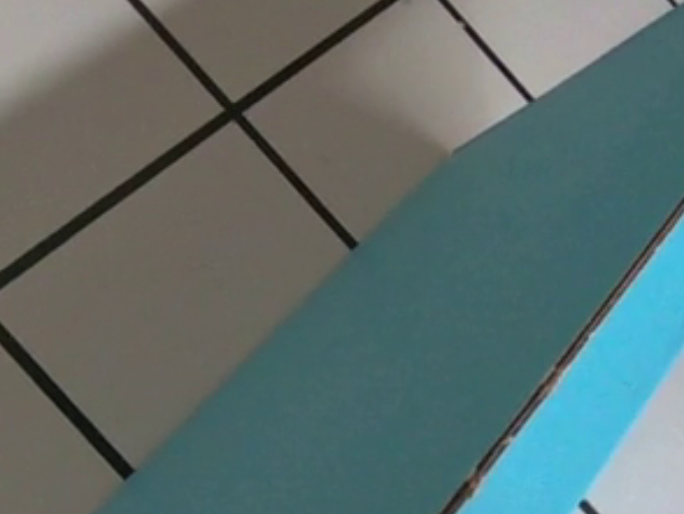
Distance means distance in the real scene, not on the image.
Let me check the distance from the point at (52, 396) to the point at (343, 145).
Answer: It comes to 12.4 cm.
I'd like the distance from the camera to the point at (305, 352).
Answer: The point at (305, 352) sits about 20.3 cm away.
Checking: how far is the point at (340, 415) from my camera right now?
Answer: That's 14.2 cm.
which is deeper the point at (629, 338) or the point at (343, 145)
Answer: The point at (343, 145), I'd say.
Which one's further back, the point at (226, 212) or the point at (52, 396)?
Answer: The point at (226, 212) is farther.
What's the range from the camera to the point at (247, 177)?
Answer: 27.8 cm from the camera.
